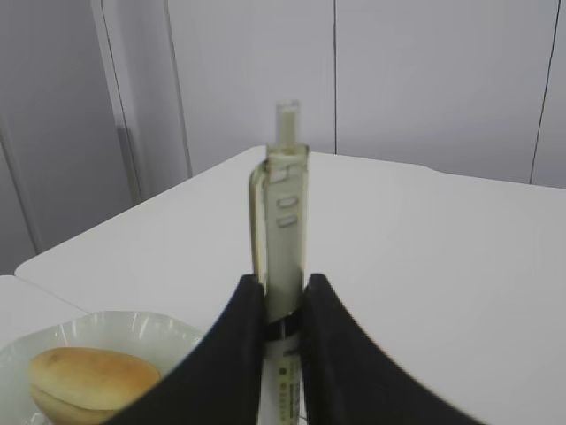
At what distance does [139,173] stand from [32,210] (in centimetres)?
45.4

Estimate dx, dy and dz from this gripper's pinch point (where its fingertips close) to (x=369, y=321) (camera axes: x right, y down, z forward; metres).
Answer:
(0.089, 0.105, 0.329)

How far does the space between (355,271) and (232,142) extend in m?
0.757

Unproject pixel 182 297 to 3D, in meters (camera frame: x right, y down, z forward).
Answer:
(-0.122, 0.121, 0.523)

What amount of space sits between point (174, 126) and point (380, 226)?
0.851 m

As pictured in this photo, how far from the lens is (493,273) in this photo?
0.508 metres

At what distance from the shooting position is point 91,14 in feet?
3.962

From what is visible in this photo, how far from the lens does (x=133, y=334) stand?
0.412 meters

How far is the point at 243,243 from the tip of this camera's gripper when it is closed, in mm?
519

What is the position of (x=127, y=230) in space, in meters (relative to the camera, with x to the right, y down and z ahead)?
(-0.256, 0.057, 0.713)

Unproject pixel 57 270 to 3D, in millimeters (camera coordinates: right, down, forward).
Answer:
(-318, 105, 614)

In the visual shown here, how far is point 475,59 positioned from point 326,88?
322mm

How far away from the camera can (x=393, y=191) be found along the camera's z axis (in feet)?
2.477

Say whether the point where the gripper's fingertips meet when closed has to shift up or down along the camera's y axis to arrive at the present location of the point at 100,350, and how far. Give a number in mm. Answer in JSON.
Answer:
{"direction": "down", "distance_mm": 104}

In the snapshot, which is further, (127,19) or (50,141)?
(127,19)

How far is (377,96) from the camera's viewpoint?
0.982m

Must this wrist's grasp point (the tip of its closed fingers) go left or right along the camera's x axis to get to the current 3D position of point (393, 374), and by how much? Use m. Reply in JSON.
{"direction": "right", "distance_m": 0.019}

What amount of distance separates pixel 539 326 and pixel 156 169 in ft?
4.061

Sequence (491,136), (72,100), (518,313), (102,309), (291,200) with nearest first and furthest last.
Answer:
(291,200), (518,313), (102,309), (491,136), (72,100)

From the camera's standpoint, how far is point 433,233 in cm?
60.9

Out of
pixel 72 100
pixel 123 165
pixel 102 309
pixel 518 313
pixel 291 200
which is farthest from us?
pixel 123 165

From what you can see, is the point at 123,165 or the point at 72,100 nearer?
the point at 72,100

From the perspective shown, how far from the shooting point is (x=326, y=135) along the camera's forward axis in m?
1.074

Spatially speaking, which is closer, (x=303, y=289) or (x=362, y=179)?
(x=303, y=289)

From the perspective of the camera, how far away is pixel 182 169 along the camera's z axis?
1.358 metres

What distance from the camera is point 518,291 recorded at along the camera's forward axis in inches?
18.61

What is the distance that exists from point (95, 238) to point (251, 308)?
67.1cm
